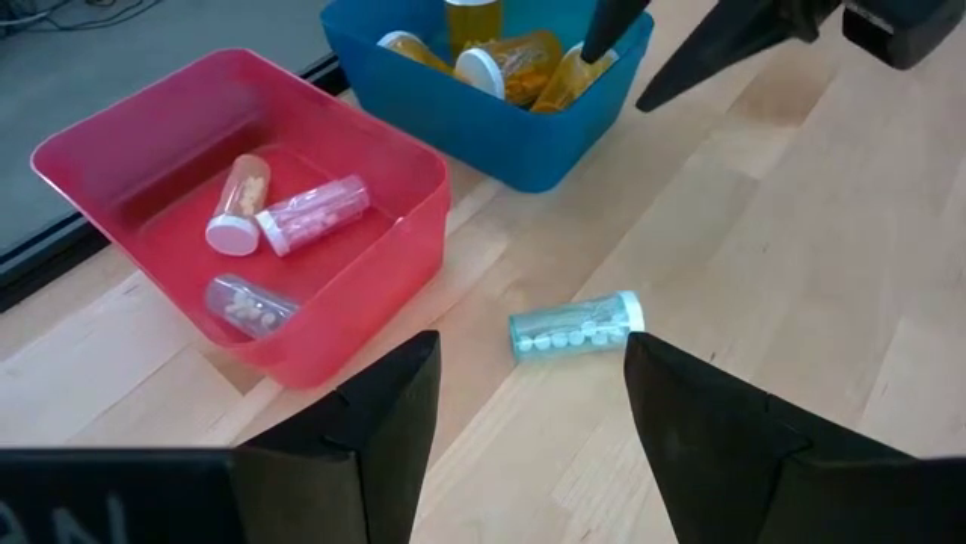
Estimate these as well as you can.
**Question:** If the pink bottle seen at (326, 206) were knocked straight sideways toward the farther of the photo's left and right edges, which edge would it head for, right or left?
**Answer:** right

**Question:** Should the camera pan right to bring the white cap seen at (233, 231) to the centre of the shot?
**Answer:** no

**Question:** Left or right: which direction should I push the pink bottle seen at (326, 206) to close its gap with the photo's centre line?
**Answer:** right

